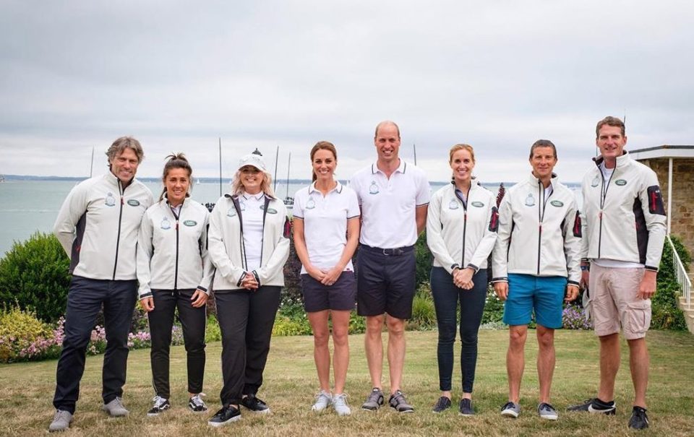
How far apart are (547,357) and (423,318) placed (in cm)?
936

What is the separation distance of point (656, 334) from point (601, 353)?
30.1 feet

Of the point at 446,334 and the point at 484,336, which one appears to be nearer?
the point at 446,334

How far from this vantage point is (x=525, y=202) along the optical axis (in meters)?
5.62

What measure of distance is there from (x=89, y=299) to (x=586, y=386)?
219 inches

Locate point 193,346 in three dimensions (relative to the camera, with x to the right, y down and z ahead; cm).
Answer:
(-133, 111, 576)

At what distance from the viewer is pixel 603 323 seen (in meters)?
5.71

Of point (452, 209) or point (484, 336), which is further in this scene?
point (484, 336)

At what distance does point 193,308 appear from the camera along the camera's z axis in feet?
18.7

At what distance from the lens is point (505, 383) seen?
8.12 metres

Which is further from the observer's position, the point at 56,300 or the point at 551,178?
the point at 56,300

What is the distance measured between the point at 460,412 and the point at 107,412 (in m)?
3.09

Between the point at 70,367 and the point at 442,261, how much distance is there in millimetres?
3249

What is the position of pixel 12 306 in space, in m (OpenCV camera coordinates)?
(-6.65, 1.75, 13.24)

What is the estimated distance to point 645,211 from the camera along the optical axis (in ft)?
18.1

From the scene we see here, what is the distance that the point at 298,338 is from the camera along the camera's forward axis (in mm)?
13648

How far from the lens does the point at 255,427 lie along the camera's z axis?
535cm

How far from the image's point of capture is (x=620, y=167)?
5.59 metres

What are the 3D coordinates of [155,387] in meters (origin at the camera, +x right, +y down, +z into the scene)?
(-1.69, 1.49, 5.86)

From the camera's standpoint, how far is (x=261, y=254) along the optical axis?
5.56 metres

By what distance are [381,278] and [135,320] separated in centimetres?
970
